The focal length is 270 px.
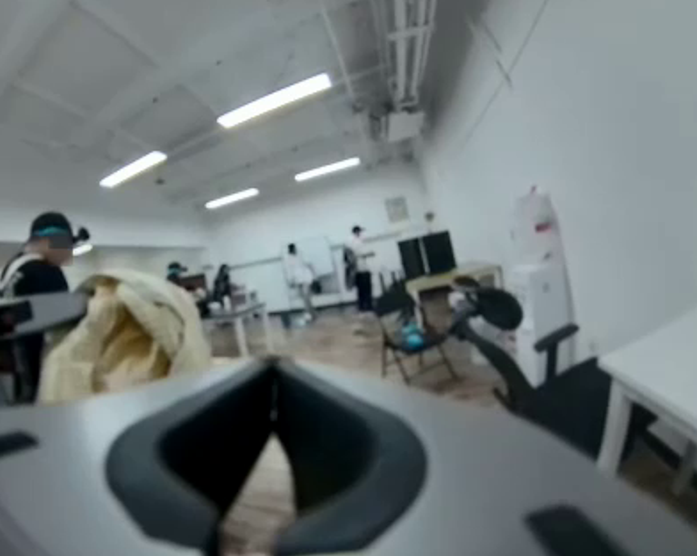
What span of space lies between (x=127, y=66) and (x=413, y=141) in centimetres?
510.1

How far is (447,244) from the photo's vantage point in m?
3.21

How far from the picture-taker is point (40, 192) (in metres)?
2.31

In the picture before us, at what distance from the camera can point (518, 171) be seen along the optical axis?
6.430 feet

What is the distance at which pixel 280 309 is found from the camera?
660.7 cm

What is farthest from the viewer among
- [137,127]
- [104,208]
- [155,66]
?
[104,208]

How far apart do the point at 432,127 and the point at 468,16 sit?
2345 mm

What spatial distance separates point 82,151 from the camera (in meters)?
2.65

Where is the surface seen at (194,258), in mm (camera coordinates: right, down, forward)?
(-3856, -405, 6055)

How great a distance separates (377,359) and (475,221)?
2.02m

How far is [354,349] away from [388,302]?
4.387ft

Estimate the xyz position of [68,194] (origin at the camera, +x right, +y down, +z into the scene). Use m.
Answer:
(-4.657, -1.258, 2.805)

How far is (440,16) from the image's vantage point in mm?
1919

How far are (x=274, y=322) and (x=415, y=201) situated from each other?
413.4 centimetres

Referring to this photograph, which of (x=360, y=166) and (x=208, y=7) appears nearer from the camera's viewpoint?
(x=208, y=7)

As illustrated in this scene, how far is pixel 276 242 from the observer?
20.791 feet

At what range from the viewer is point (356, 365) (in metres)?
3.10

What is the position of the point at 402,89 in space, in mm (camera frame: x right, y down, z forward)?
(671, -1919, 2460)

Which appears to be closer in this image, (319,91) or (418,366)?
(418,366)

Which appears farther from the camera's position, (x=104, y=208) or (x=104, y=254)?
(x=104, y=254)

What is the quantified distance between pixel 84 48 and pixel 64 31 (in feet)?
0.98

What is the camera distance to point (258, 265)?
645.0cm

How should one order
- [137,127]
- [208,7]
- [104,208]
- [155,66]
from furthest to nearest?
[104,208], [137,127], [155,66], [208,7]
